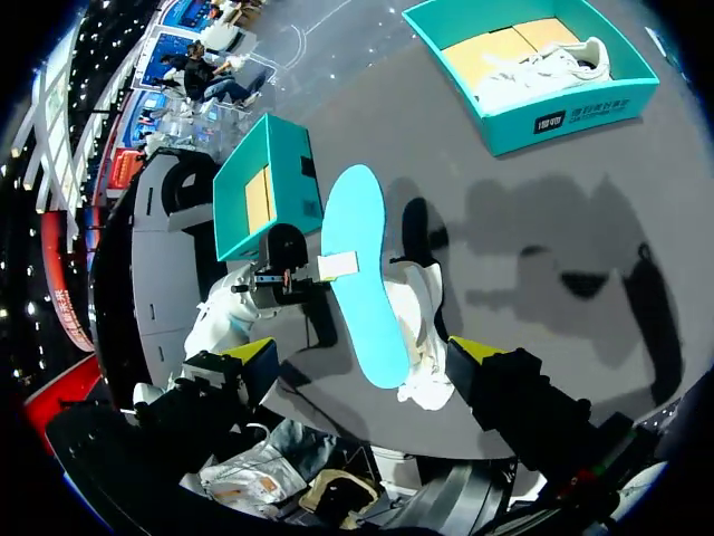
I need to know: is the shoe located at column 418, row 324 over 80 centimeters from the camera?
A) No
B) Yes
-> A
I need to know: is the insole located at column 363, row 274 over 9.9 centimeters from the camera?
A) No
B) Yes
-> B
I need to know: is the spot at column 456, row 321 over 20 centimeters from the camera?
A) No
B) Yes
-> B
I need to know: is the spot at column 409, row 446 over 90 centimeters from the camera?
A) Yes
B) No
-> B
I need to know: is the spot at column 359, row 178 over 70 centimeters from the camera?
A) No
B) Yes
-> A
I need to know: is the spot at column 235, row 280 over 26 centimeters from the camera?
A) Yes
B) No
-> A
